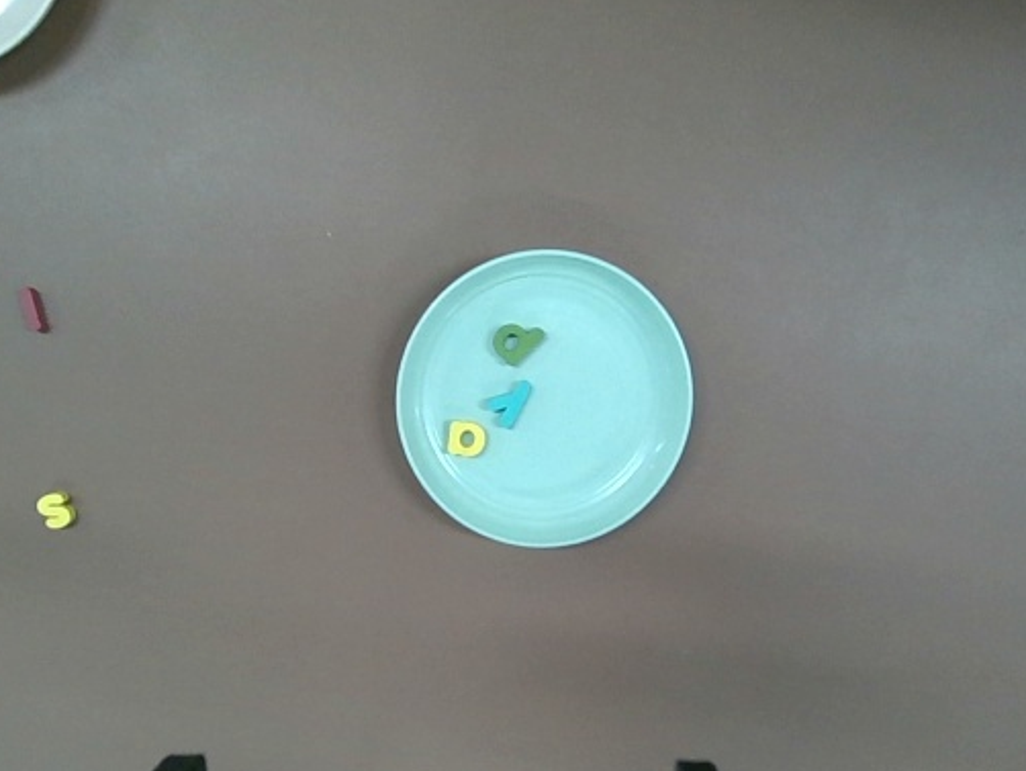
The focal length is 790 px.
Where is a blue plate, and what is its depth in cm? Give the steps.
Pixel: (591, 444)
Edge pixels: (544, 250), (544, 547)
Size in the image = 547 − 250 = 297 px
Actual size ≈ 20.0 cm
Distance from the camera = focal length × actual size / size in the image = 790 × 20.0 / 297 = 53.2 cm
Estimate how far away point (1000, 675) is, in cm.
61.4
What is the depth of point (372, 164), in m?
0.51
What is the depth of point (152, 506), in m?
0.56
